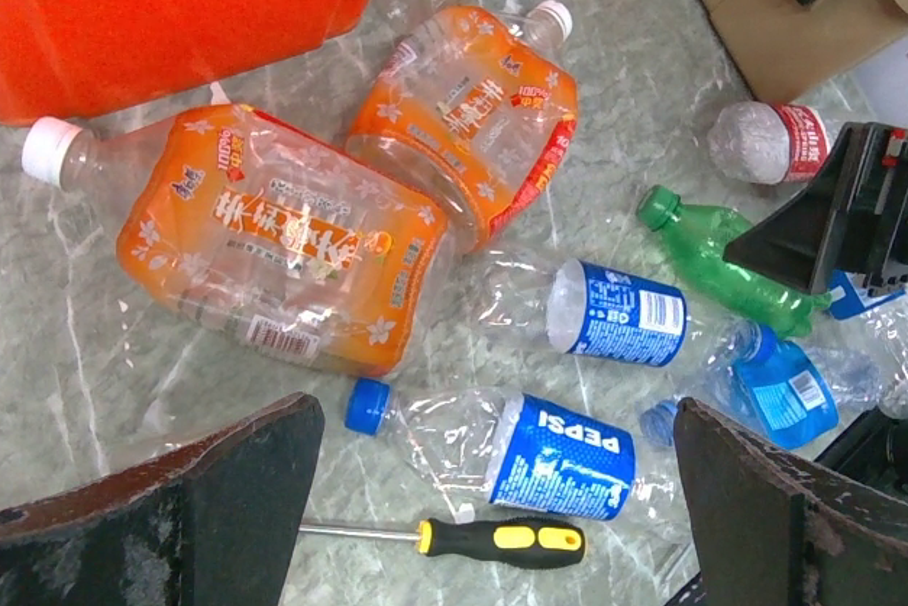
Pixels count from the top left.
If I crop the image to keep only what lies right of the gripper, will the green cap at <661, 200> still be in the crop? Answer: yes
From the camera's view, if a tape measure were pulled out from the gripper to reach the green bottle at <695, 228>, which way would it extend, right or left? Answer: right
Is 'go left' good advice for getting the gripper to the green cap at <661, 200>, judging by the camera view? Answer: no
